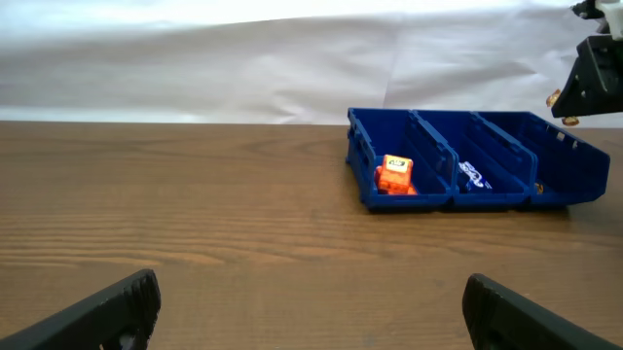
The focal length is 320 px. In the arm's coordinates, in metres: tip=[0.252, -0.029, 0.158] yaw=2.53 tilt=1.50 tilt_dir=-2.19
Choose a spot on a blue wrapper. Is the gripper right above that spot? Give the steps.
Blue wrapper: at (472, 183)
Where the gripper would land: below the picture
Error right in the picture ≈ 0.204 m
Error up in the picture ≈ 0.289 m
Picture right, in the arm's axes = (cos(yaw), sin(yaw)) = (cos(2.53), sin(2.53)) = (-0.819, 0.574)
Picture up, in the arm's axes = (-sin(yaw), cos(yaw)) = (-0.574, -0.819)
Move = error right × picture right + error up × picture up = 0.204 × (-0.819, 0.574) + 0.289 × (-0.574, -0.819) = (-0.333, -0.120) m
New position = tip + move = (0.252, -0.029) + (-0.333, -0.120) = (-0.081, -0.149) m
Length of the move = √((-0.333)² + (-0.120)²) = 0.354 m
Lined up (within 0.02 m)? 0.354 ≥ 0.02, so no
